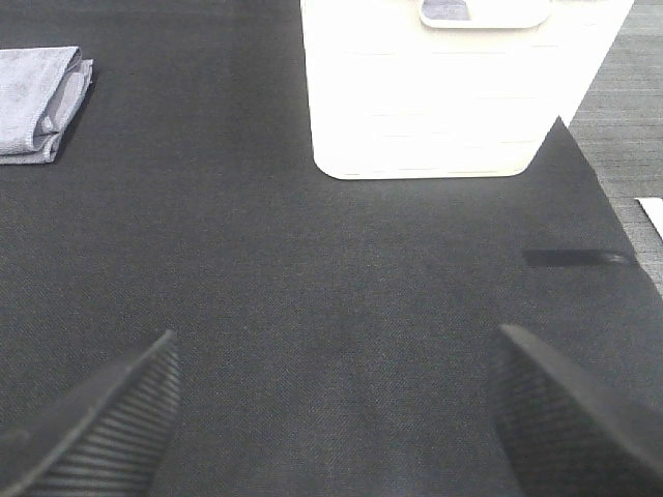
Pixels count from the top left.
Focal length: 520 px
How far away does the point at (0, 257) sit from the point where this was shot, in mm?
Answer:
424 mm
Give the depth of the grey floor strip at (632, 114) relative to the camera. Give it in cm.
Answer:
173.5 cm
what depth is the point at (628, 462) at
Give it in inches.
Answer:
2.8 in
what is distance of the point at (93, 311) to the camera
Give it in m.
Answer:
0.399 m
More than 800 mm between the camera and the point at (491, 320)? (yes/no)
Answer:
No
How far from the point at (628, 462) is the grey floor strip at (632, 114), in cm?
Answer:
196.4 cm
